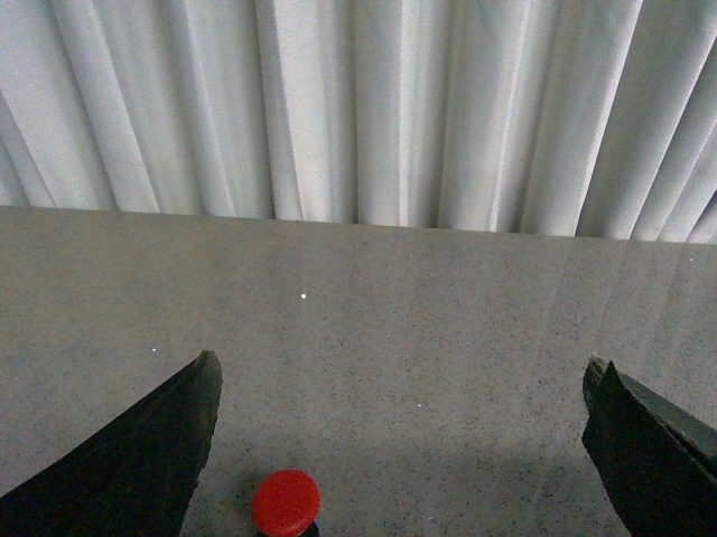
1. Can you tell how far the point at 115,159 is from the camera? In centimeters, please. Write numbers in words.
Sixty-eight centimetres
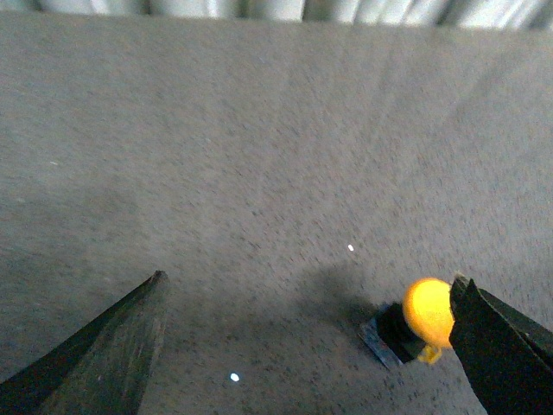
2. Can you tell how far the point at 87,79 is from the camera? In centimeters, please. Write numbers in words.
Thirty-six centimetres
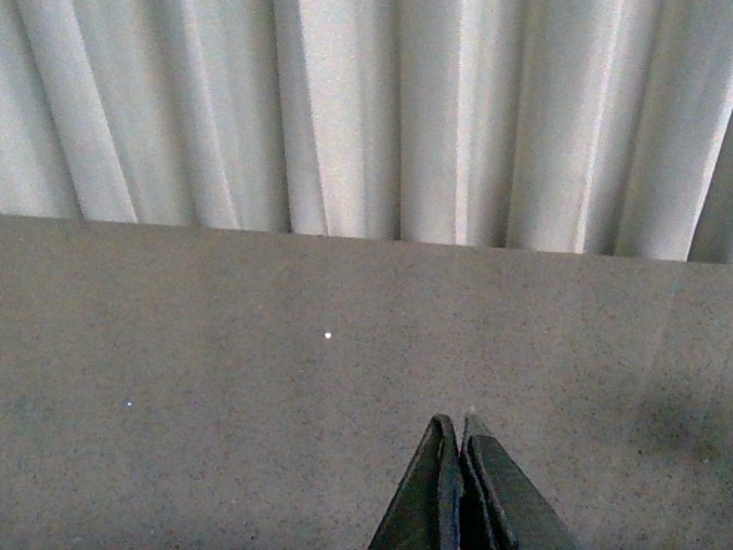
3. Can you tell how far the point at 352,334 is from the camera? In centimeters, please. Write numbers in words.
Fifty-five centimetres
